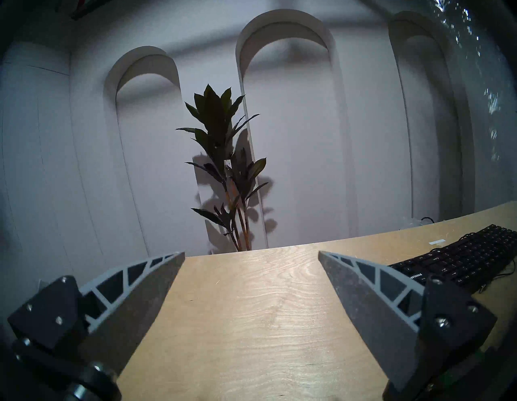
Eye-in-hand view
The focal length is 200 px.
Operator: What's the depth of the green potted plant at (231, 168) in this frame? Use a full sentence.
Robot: Seen from the camera, the green potted plant at (231, 168) lies at a depth of 1.519 m.
